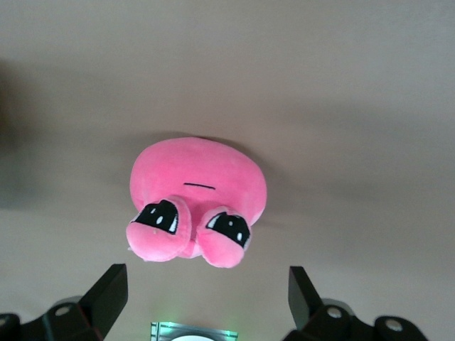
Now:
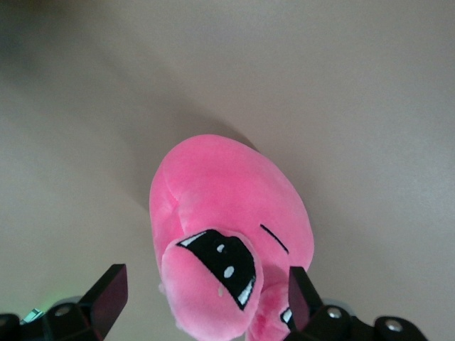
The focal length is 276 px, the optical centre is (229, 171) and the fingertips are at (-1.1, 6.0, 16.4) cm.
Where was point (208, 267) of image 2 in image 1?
[146, 224]
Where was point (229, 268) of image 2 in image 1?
[159, 217]
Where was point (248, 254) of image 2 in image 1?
[170, 204]
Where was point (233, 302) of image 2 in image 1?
[165, 233]
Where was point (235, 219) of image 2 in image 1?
[166, 190]
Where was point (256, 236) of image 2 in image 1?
[183, 191]
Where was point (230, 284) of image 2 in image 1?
[161, 225]
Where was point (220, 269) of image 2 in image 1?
[154, 221]
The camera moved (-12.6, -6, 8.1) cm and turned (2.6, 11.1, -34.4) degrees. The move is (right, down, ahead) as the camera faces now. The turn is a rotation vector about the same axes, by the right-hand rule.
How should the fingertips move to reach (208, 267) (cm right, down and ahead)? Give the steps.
In image 1: (146, 224)
Lens distortion: small
With the camera's turn undone = (146, 224) rotated by (-2.6, -11.1, 34.4) degrees = (64, 163)
Shift in x = 64 − 208 = -144 px
Pixels from centre = 64 − 229 = -165 px
Depth = (focal length × move right − pixels from centre × move ahead) ÷ shift = (276 × (-12.6) − (-165) × 8.1) ÷ (-144) = (-3477.6 − (-1336.5)) ÷ (-144) = -2141.1 ÷ (-144) = 14.9 cm
Right of the camera = (x − centre x) × depth ÷ focal length = (208 − 229) × 14.9 ÷ 276 = -1.1 cm
Down from the camera = (y − centre y) × depth ÷ focal length = (267 − 171) × 14.9 ÷ 276 = 5.2 cm
Offset = (right, down, depth) − fingertips = (-1.1, 5.2, 14.9) − (-1.1, 6.0, 16.4) = (0.0, -0.8, -1.5) cm
Between the fingers? yes
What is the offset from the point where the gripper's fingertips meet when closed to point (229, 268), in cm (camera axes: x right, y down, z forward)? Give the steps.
In image 1: (159, 217)
Lens distortion: small
With the camera's turn undone = (159, 217) rotated by (-2.6, -11.1, 34.4) degrees = (82, 165)
Shift in x = 82 − 229 = -147 px
Pixels from centre = 82 − 229 = -147 px
Depth = (focal length × move right − pixels from centre × move ahead) ÷ shift = (276 × (-12.6) − (-147) × 8.1) ÷ (-147) = (-3477.6 − (-1190.7)) ÷ (-147) = -2286.9 ÷ (-147) = 15.6 cm
Right of the camera = (x − centre x) × depth ÷ focal length = (229 − 229) × 15.6 ÷ 276 = 0.0 cm
Down from the camera = (y − centre y) × depth ÷ focal length = (268 − 171) × 15.6 ÷ 276 = 5.5 cm
Offset = (right, down, depth) − fingertips = (0.0, 5.5, 15.6) − (-1.1, 6.0, 16.4) = (1.1, -0.5, -0.8) cm
Between the fingers? yes
